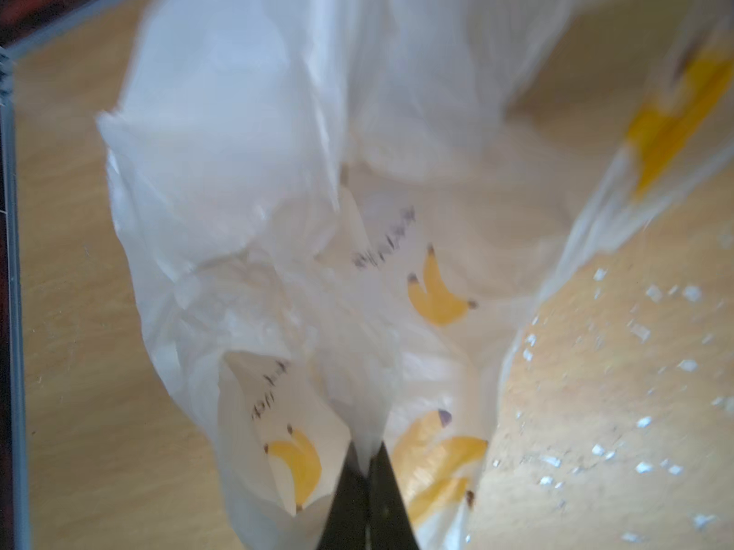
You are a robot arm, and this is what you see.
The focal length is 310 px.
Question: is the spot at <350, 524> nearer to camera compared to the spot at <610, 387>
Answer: Yes

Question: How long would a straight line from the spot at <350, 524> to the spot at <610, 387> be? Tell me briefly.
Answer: Around 251 millimeters.

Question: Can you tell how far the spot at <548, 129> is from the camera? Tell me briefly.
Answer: Maybe 263 millimeters.

